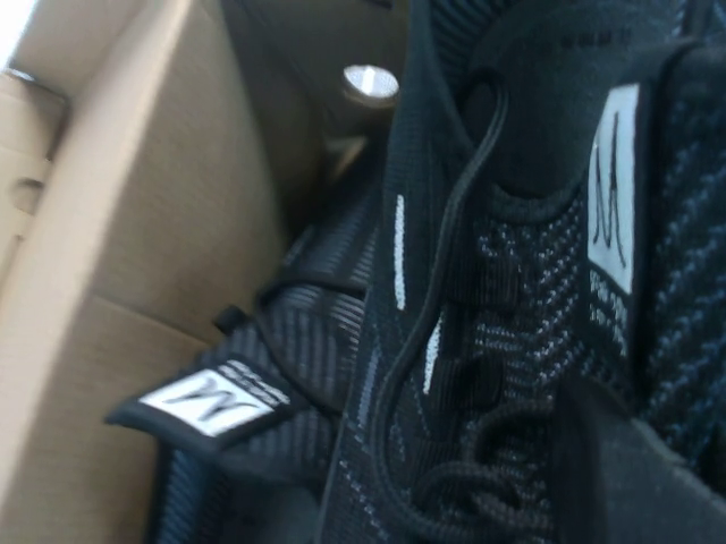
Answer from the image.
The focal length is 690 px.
Question: Measure how far the box wall at 137,227 and point 529,68 are from each other. (Unit: centimetres) Digits only.
Answer: 14.4

Question: Is the box wall at 137,227 or point 651,364 the nearer one?
Answer: point 651,364

Question: Does point 310,431 or point 529,68 sit farther from the camera?
Answer: point 310,431

Question: In this picture, how far from the camera is point 667,370? (Unit: centimetres) Digits only.
Answer: 9.3

Question: Give the depth of point 652,372 relative to the camera. (Unit: centimetres) Digits only.
Answer: 9.6

Question: In three-dimensional space, how far apart are point 652,372 and point 334,332? (Unit: centimetres) Digits only.
Answer: 15.5

Question: distance camera point 334,332
(Unit: centimetres) Digits only.
Answer: 24.2

Question: I want to know how far point 442,366 is from the camera. (Unit: centimetres) Digits only.
Answer: 12.9

